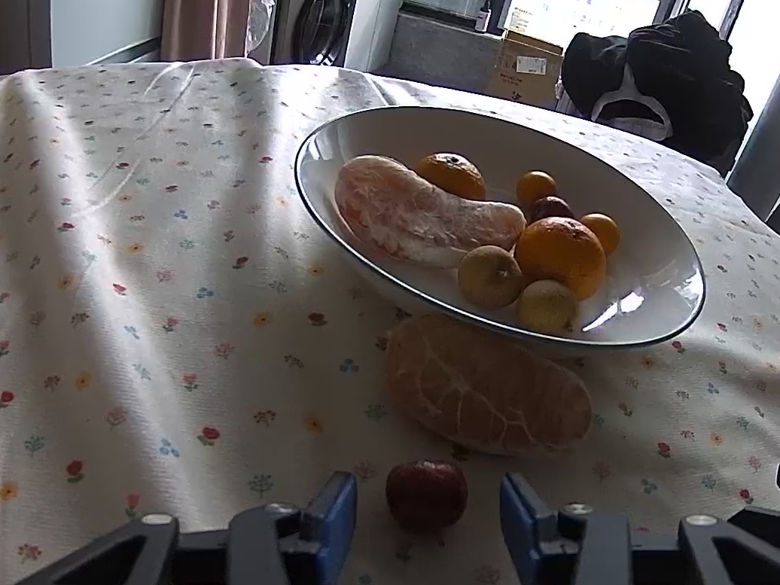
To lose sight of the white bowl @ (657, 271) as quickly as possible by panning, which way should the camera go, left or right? Left.
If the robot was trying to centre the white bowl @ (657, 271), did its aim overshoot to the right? No.
